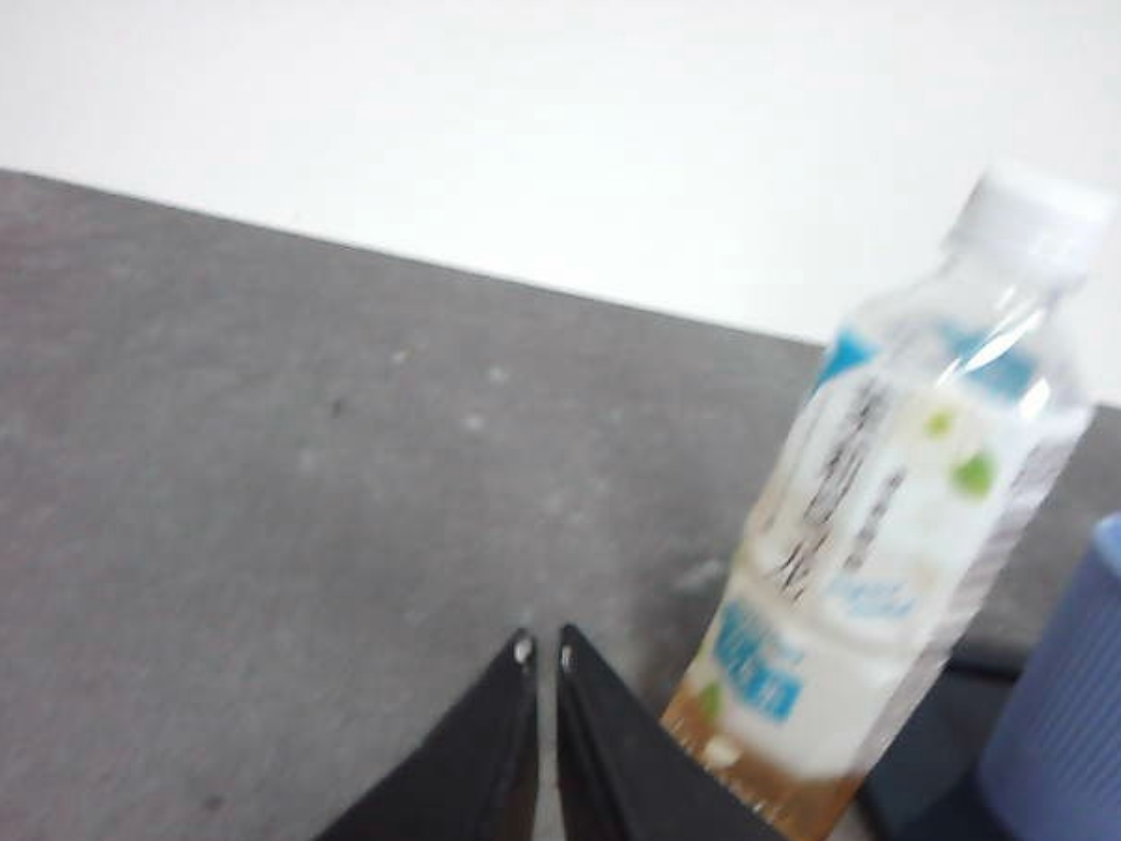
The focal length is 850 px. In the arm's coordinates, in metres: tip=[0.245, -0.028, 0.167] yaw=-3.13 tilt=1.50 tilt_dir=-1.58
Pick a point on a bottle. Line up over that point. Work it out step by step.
Bottle: at (938, 425)
Going straight down, the gripper lands: below the picture
Gap right in the picture: about 0.084 m
Gap up in the picture: about 0.079 m
Picture right, in the arm's axes = (cos(yaw), sin(yaw)) = (cos(-3.13), sin(-3.13)) = (-1.000, -0.012)
Picture up, in the arm's axes = (-sin(yaw), cos(yaw)) = (0.012, -1.000)
Move = gap right * picture right + gap up * picture up = 0.084 * (-1.000, -0.012) + 0.079 * (0.012, -1.000) = (-0.083, -0.080) m
Target = tip + move = (0.245, -0.028) + (-0.083, -0.080) = (0.162, -0.108) m
Distance to move = sqrt((-0.083)^2 + (-0.080)^2) = 0.115 m
Lined up before the move (within 0.02 m)? 0.115 >= 0.02, so no
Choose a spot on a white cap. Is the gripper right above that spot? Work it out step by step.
White cap: at (1039, 223)
Going straight down, the gripper lands: below the picture
Gap right in the picture: about 0.093 m
Gap up in the picture: about 0.092 m
Picture right, in the arm's axes = (cos(yaw), sin(yaw)) = (cos(-3.13), sin(-3.13)) = (-1.000, -0.012)
Picture up, in the arm's axes = (-sin(yaw), cos(yaw)) = (0.012, -1.000)
Move = gap right * picture right + gap up * picture up = 0.093 * (-1.000, -0.012) + 0.092 * (0.012, -1.000) = (-0.092, -0.093) m
Target = tip + move = (0.245, -0.028) + (-0.092, -0.093) = (0.153, -0.121) m
Distance to move = sqrt((-0.092)^2 + (-0.093)^2) = 0.131 m
Lined up (within 0.02 m)? 0.131 >= 0.02, so no
